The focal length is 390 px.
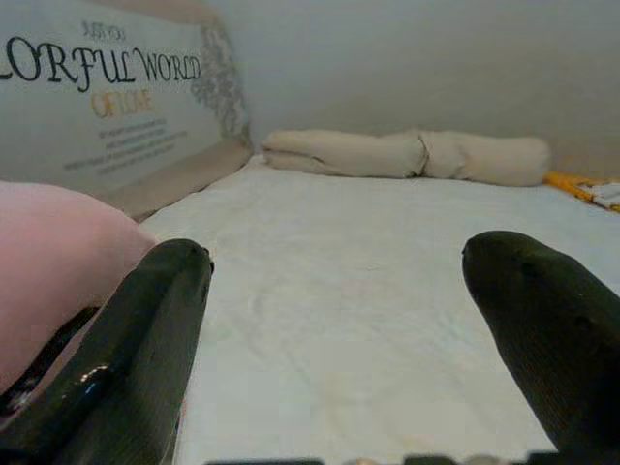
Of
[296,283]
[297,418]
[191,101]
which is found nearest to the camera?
[297,418]

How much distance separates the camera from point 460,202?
0.937 meters

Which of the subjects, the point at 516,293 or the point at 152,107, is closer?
the point at 516,293

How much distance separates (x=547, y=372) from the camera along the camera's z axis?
0.074 metres

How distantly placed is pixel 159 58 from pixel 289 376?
83.9cm

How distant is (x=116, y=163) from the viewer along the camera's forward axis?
2.543ft

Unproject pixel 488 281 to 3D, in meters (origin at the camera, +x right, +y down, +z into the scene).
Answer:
(0.042, 0.012, 0.092)

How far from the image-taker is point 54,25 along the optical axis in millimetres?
631

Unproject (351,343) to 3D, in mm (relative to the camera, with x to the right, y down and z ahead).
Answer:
(46, 124, 432)

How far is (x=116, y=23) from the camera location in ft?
2.571

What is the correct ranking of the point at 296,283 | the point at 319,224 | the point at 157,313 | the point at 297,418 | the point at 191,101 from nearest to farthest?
1. the point at 157,313
2. the point at 297,418
3. the point at 296,283
4. the point at 319,224
5. the point at 191,101

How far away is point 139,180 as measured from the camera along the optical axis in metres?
0.844

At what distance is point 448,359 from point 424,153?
2.829 ft

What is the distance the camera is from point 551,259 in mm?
77

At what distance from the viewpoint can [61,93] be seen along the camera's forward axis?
0.639m

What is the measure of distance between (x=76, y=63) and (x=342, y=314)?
0.617 metres

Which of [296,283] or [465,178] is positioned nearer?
[296,283]

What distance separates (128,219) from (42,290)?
15.6cm

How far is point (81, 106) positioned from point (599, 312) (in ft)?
2.604

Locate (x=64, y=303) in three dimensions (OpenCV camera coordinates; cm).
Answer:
(-21.3, 6.4, 34.1)

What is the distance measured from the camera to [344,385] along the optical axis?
0.371 metres

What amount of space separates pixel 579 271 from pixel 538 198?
1094 millimetres

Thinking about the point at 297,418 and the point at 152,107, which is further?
the point at 152,107
